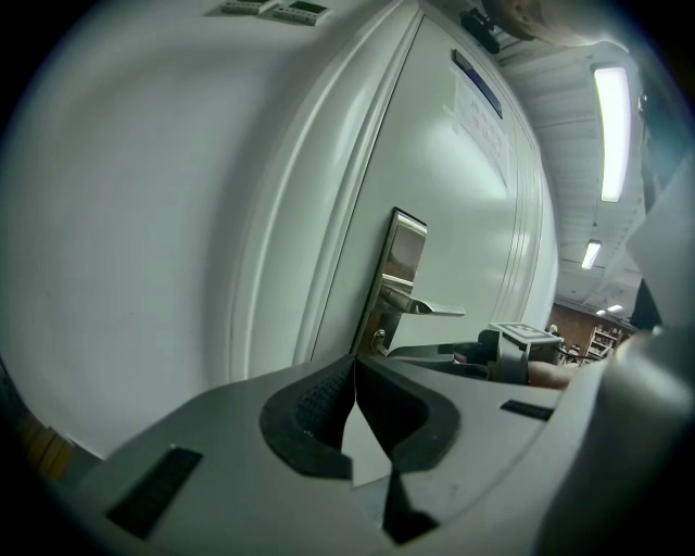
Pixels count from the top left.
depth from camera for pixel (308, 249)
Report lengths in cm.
It's about 18.4 centimetres away.
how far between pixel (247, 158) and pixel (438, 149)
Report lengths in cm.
The distance is about 31.1 centimetres.
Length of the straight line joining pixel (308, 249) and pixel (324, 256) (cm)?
Estimated: 2.2 centimetres.
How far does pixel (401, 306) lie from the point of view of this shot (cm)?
Somewhere near 22.0 centimetres.
